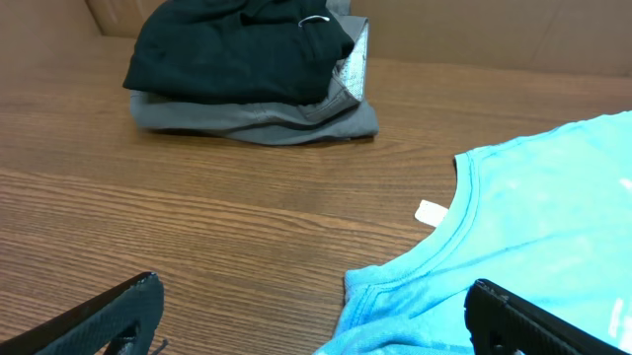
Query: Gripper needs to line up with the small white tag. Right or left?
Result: right
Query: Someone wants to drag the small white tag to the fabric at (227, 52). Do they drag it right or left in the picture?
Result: left
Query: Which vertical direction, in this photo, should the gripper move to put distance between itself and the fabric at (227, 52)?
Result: down
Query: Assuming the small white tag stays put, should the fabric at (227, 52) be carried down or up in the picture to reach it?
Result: down
